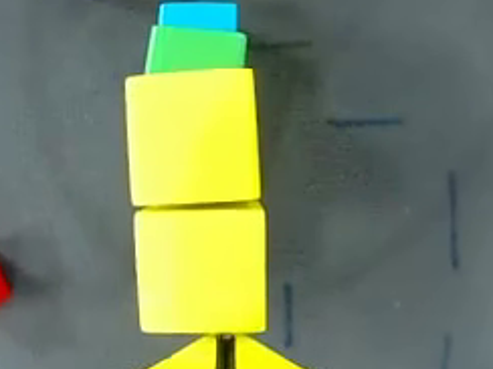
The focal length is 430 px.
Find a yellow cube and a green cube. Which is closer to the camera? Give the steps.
Yellow cube: at (199, 257), depth ≈ 9.5 cm
Green cube: at (176, 47), depth ≈ 12.2 cm
Depths: 9.5 < 12.2
Answer: yellow cube
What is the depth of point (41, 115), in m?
0.181
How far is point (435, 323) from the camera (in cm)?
18.8
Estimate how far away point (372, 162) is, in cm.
18.4
